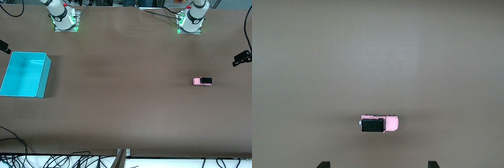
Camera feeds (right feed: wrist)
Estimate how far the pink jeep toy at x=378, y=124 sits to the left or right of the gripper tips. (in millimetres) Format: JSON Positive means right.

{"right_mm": -26}

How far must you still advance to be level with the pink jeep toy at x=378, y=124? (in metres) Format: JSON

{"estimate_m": 0.372}

